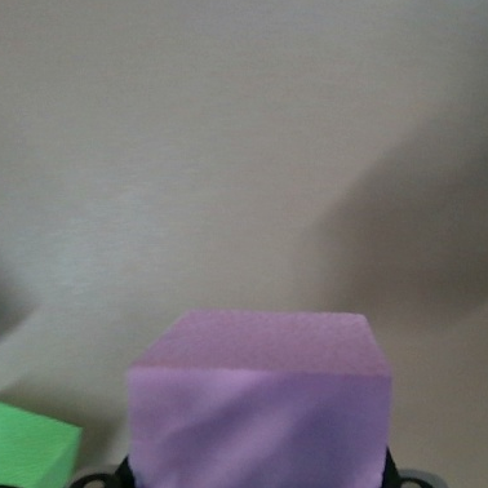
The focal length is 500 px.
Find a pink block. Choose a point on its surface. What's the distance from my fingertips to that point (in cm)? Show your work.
Where the fingertips would meet: pixel (265, 456), depth ≈ 16.4 cm
Pink block: pixel (260, 409), depth ≈ 11.0 cm
Ahead = object depth - fingertip depth = 11.0 - 16.4 = -5.4 cm
Right of the fingertips ≈ 0.2 cm
Down from the fingertips ≈ -3.1 cm
Distance = √(ahead² + right² + down²) = √((-5.4)² + 0.2² + (-3.1)²) = 6.2 cm
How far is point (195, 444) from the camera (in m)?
0.112
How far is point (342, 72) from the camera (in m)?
0.223
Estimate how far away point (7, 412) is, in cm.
28.6
